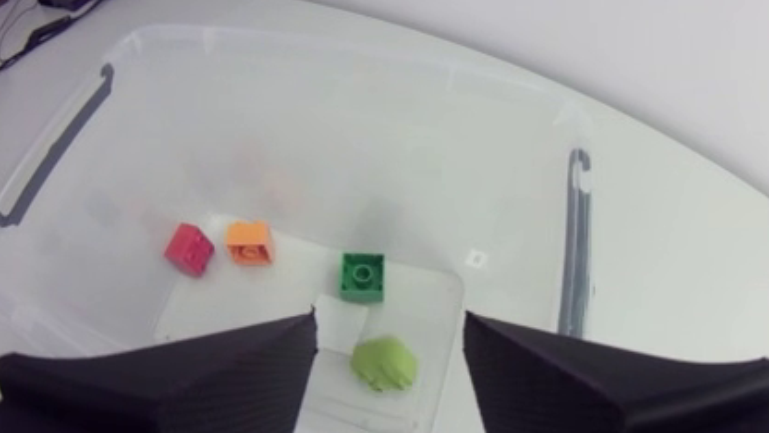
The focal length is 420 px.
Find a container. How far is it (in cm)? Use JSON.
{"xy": [374, 69], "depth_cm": 20.5}
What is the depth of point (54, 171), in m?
0.183
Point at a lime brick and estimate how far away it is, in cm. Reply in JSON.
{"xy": [383, 361], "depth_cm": 26.0}
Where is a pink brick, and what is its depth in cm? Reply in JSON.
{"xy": [187, 248], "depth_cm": 29.4}
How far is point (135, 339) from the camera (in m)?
0.276
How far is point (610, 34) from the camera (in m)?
0.391
